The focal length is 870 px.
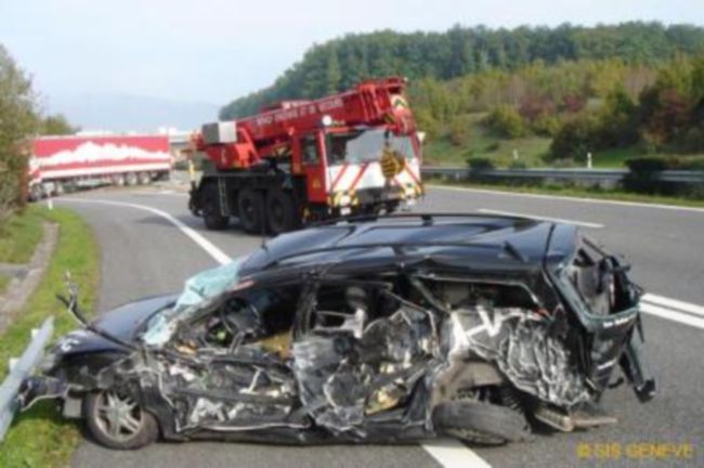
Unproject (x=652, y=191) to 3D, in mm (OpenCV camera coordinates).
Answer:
(6943, -988, 20125)

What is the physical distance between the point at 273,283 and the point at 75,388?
1504 mm

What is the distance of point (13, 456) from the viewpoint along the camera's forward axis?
5445 millimetres

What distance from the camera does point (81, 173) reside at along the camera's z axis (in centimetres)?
5075

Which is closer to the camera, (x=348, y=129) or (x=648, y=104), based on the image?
(x=348, y=129)

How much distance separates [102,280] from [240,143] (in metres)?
7.46

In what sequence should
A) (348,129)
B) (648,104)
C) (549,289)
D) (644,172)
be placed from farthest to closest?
(648,104), (644,172), (348,129), (549,289)

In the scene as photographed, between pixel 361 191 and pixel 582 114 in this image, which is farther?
pixel 582 114

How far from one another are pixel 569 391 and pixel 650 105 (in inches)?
2013

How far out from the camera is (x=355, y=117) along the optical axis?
16953 mm

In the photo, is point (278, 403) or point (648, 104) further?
point (648, 104)

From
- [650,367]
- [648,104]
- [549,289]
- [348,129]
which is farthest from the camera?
[648,104]

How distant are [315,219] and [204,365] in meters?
11.7

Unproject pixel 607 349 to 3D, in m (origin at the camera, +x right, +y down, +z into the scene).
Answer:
(1.48, 0.67, 5.07)

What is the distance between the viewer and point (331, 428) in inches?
204

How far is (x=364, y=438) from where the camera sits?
5.19 m

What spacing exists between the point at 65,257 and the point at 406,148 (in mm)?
6784

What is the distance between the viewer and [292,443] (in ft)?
17.5

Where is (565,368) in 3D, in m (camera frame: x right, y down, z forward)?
(1.23, 0.77, 5.00)

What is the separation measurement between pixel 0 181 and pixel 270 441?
53.4 feet

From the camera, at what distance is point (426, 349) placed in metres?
5.09

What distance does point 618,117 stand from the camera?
177ft

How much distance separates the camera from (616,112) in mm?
55125
